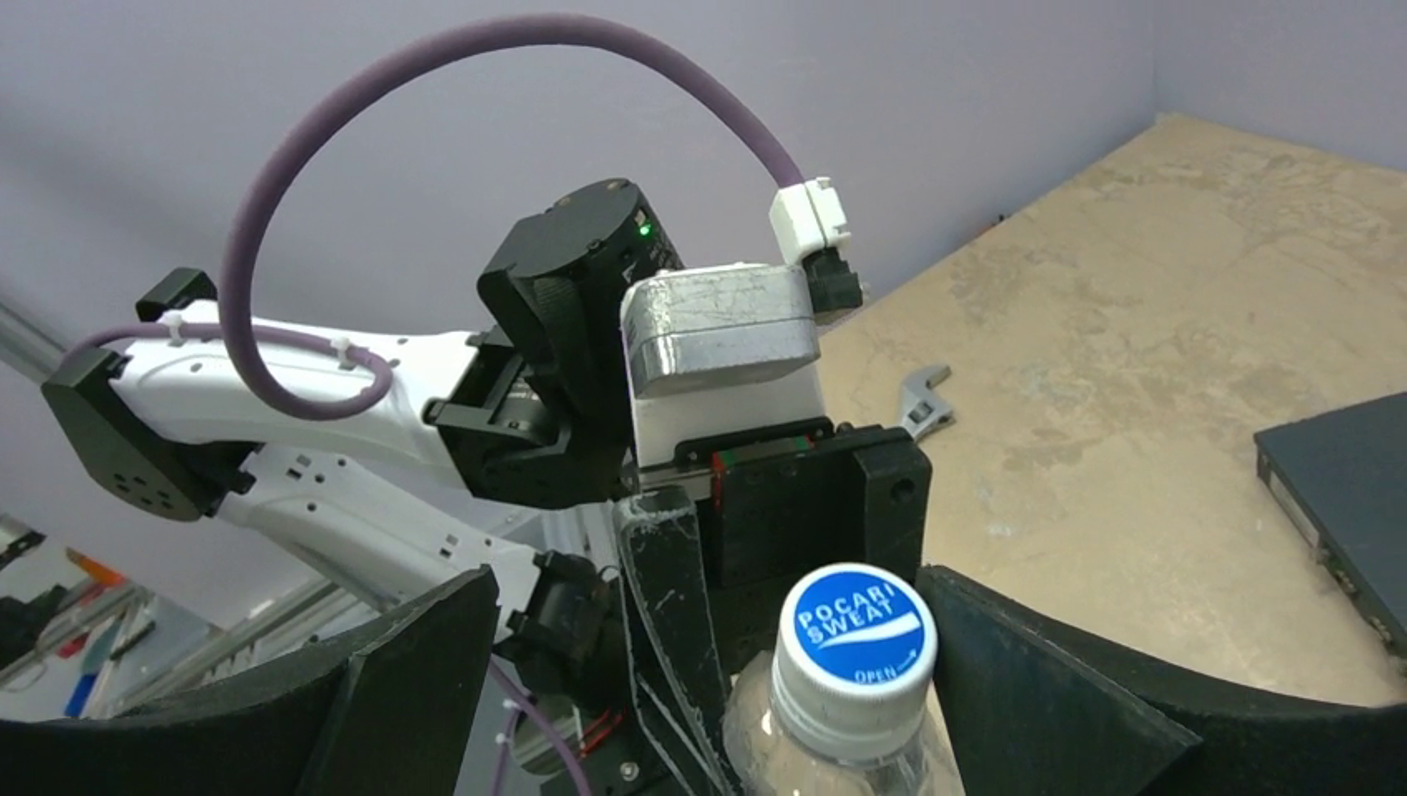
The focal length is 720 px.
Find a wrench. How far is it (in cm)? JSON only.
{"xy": [925, 413], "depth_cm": 64.9}
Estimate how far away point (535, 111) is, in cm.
63.3
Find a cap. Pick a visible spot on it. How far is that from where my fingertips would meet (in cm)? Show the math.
Where the fingertips would meet: pixel (704, 584), depth ≈ 14.6 cm
Cap: pixel (856, 634), depth ≈ 12.7 cm
Ahead = object depth − fingertip depth = 12.7 − 14.6 = -1.9 cm
Right of the fingertips ≈ 2.7 cm
Down from the fingertips ≈ 0.4 cm
Distance = √(ahead² + right² + down²) = √((-1.9)² + 2.7² + 0.4²) = 3.3 cm
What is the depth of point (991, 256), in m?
0.766
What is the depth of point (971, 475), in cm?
59.4
